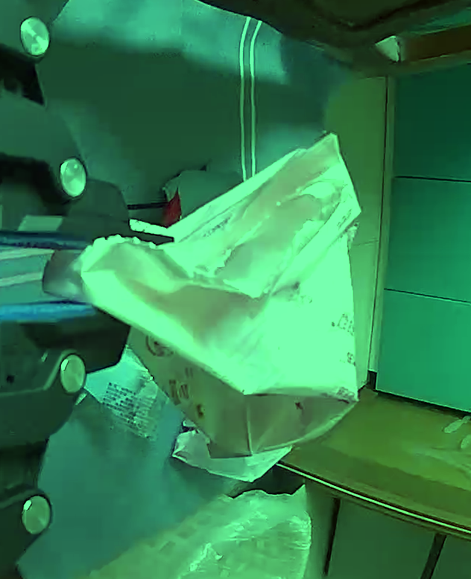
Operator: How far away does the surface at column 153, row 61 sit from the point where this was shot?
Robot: It's roughly 283 mm from the lens.
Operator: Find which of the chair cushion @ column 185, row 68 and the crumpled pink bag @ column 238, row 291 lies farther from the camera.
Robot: My answer is the chair cushion.
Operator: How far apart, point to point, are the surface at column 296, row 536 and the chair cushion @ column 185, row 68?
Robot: Best guess: 482 mm.
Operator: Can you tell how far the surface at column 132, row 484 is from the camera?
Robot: It's about 322 mm away.
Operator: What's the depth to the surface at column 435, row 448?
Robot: It's 1356 mm away.
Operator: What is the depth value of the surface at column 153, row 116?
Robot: The surface at column 153, row 116 sits about 295 mm away.
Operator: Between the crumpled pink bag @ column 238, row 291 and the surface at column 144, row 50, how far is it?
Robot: 245 mm or so.
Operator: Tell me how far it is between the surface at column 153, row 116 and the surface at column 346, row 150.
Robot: ~1179 mm
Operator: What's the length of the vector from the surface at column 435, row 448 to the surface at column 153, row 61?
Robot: About 1463 mm apart.
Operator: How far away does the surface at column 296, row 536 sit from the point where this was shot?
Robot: Around 464 mm.
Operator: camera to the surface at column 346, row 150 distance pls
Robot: About 1358 mm from the camera.
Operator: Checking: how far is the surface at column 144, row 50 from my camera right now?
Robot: Estimated at 275 mm.
